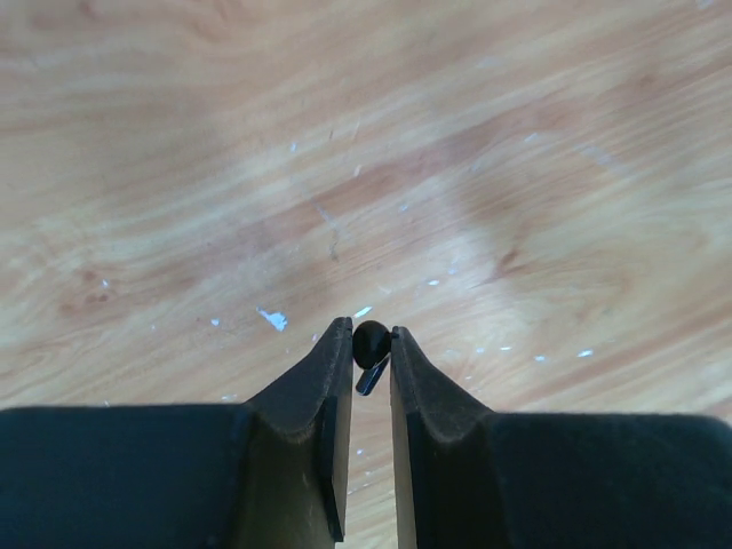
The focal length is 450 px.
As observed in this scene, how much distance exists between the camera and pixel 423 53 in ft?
0.642

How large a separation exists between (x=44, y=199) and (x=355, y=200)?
13.5 centimetres

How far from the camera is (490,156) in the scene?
0.210m

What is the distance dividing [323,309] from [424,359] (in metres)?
0.115

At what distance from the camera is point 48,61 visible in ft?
0.585

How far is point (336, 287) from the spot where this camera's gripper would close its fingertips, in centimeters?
7.0

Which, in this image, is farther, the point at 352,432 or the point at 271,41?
the point at 352,432

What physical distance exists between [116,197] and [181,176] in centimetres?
3.0

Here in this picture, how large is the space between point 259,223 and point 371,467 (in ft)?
0.469

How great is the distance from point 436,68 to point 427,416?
171 millimetres

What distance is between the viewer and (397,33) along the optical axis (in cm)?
19.3

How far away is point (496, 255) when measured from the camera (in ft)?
0.731

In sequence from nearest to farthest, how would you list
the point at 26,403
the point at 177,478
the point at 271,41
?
the point at 177,478
the point at 271,41
the point at 26,403

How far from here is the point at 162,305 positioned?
207mm

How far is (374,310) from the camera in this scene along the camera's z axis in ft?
0.726

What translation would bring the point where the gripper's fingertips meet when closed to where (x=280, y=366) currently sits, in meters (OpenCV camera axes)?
(-0.045, 0.025, 0.073)

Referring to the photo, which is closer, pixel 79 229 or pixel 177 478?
pixel 177 478

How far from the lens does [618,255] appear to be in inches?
9.10

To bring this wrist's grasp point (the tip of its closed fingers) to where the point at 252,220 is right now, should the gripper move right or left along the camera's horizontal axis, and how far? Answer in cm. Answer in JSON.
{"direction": "left", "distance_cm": 5.4}

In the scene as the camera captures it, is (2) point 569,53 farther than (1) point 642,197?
No

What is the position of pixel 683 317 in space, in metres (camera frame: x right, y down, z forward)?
(0.172, 0.022, 0.245)

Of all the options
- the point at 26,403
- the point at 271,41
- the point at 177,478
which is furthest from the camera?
the point at 26,403

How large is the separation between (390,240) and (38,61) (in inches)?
6.42

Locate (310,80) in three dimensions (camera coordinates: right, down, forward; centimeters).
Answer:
(-2.7, -8.6, 19.3)

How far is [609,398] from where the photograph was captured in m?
0.252

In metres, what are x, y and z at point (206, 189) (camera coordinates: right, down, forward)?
(-0.074, -0.040, 0.198)

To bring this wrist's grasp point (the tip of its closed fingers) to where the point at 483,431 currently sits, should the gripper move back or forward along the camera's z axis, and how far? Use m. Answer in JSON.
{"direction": "back", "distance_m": 0.115}
